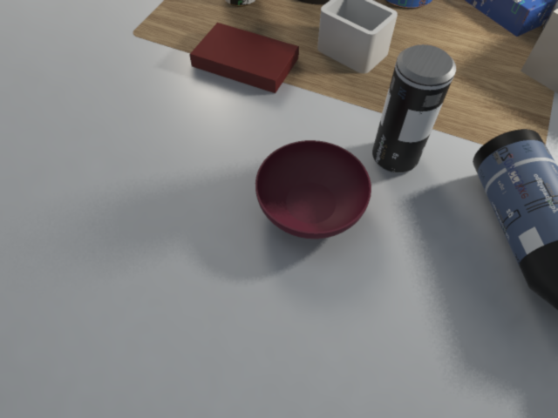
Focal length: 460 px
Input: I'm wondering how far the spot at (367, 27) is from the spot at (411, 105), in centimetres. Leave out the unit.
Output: 24.1
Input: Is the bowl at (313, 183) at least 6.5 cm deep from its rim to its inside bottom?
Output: No.
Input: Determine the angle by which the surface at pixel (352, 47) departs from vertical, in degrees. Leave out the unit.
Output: 0
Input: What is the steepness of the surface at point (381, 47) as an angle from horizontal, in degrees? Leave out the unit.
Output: 90
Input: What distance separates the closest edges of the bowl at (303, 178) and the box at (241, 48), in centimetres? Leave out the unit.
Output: 11.3
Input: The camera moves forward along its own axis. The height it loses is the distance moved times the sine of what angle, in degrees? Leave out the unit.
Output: 56
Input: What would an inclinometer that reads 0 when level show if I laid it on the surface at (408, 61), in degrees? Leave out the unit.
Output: 1
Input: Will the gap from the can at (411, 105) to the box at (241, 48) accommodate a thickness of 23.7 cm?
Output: No.
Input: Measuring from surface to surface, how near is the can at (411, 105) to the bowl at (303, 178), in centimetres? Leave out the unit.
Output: 3.4
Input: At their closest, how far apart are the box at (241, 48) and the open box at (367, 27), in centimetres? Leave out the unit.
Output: 3.2
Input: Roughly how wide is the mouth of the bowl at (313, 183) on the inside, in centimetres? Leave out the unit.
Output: 11.2
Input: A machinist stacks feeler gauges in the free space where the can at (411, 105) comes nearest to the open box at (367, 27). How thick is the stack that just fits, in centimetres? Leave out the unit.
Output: 11.6
